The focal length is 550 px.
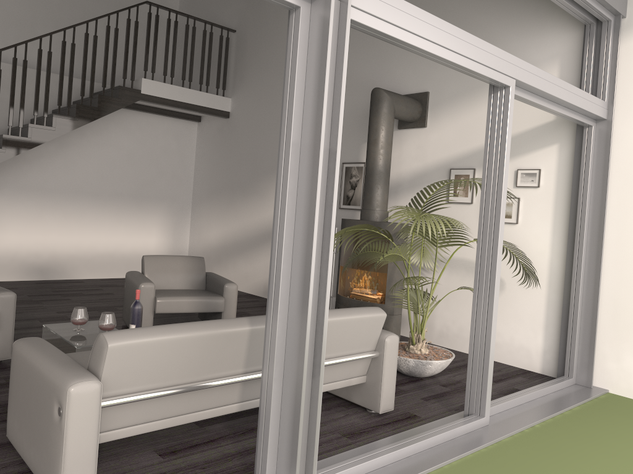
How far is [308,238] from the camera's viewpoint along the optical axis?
2326mm

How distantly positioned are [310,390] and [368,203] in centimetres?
338

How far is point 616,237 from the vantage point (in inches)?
176

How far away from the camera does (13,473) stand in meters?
2.49

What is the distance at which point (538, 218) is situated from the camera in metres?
4.96

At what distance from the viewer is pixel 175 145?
925 cm

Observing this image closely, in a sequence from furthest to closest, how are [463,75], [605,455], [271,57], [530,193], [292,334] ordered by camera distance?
1. [271,57]
2. [463,75]
3. [530,193]
4. [605,455]
5. [292,334]

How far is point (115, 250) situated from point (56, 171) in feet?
4.91

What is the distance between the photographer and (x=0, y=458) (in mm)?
2619

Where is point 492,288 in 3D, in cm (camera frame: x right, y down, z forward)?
(111, 46, 345)

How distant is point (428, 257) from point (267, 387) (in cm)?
345

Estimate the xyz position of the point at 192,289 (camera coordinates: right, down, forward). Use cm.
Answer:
(-130, 77, 573)

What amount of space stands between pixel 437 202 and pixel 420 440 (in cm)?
191

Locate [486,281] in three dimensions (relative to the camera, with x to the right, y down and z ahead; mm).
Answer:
(1080, 416, 3485)

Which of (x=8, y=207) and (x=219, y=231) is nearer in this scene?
(x=8, y=207)

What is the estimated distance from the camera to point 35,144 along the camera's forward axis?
6884mm

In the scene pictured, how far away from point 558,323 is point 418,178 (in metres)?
2.06

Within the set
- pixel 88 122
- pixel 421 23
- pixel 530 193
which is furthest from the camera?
pixel 88 122

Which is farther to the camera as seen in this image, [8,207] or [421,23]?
[8,207]

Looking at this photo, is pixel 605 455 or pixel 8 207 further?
pixel 8 207

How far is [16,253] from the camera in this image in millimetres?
7712

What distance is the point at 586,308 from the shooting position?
452 centimetres

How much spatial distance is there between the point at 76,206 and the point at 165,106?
2017 mm
